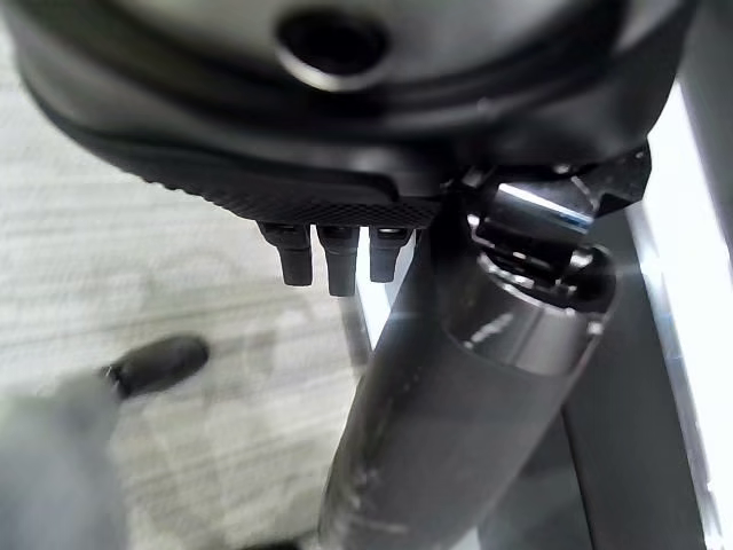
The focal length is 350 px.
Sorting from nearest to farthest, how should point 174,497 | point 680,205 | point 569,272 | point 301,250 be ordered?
point 569,272, point 301,250, point 680,205, point 174,497

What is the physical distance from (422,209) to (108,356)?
60.0cm

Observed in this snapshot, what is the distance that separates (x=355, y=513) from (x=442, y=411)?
41mm

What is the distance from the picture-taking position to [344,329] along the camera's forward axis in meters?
0.649

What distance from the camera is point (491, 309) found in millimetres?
59

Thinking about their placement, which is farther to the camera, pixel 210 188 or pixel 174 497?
pixel 174 497

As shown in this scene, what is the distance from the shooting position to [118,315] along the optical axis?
51.0 centimetres

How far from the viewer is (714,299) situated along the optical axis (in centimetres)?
20.6

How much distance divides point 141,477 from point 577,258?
0.650 m

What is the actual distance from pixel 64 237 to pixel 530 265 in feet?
2.126

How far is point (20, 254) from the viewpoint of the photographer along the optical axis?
0.473 meters

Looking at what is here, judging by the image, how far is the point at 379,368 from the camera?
8.0 centimetres

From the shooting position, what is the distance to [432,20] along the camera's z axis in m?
0.037

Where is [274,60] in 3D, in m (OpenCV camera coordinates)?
(-0.013, -0.028, 0.043)

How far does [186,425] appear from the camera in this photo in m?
0.534

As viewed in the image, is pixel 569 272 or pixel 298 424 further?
pixel 298 424

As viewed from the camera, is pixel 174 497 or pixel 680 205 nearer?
pixel 680 205

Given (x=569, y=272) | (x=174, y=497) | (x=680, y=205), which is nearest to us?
(x=569, y=272)

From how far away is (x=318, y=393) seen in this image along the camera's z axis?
62.0cm

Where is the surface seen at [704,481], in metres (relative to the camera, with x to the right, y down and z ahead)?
(0.198, 0.119, 0.212)

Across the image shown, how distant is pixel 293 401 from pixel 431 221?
23.18 inches

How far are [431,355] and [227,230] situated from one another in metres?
0.588

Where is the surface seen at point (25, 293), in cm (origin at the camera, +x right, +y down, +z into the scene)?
(-48.7, 0.6, 47.1)
